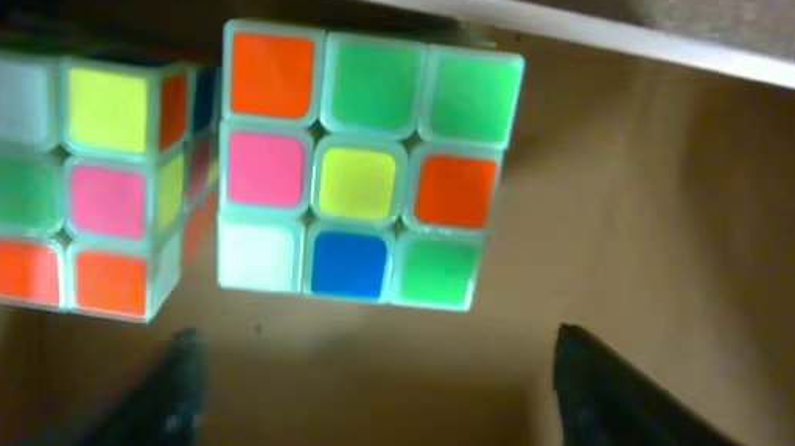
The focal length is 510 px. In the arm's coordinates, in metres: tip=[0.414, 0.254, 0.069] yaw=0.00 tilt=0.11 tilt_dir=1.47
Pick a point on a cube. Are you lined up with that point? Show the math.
Cube: at (472, 76)
Going straight down, the gripper lands at: (364, 300)
Offset right in the picture ≈ 0.020 m
Offset up in the picture ≈ 0.050 m
Picture right, in the arm's axes = (cos(yaw), sin(yaw)) = (cos(0.00), sin(0.00)) = (1.000, 0.000)
Picture up, in the arm's axes = (-sin(yaw), cos(yaw)) = (0.000, 1.000)
Move = offset right × picture right + offset up × picture up = 0.020 × (1.000, 0.000) + 0.050 × (0.000, 1.000) = (0.020, 0.050) m
New position = tip + move = (0.414, 0.254) + (0.020, 0.050) = (0.434, 0.304) m
Distance to move = √(0.020² + 0.050²) = 0.054 m
Lined up (within 0.02 m)? 0.054 ≥ 0.02, so no
